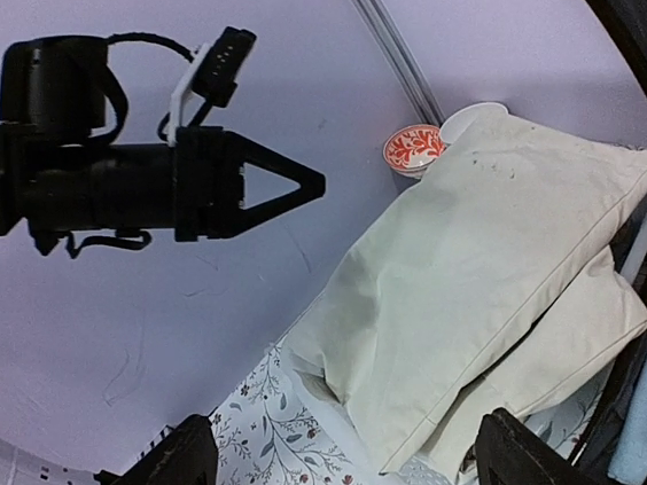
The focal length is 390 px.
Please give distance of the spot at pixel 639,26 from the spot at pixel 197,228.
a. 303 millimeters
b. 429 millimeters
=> b. 429 millimeters
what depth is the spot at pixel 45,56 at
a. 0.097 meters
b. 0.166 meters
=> b. 0.166 meters
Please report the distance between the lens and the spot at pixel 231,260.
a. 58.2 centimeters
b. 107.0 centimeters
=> a. 58.2 centimeters
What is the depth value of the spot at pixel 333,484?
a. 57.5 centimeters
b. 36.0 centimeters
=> b. 36.0 centimeters
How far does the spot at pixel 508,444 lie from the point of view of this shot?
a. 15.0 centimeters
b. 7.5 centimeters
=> b. 7.5 centimeters
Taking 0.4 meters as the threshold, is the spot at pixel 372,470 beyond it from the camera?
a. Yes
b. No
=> b. No
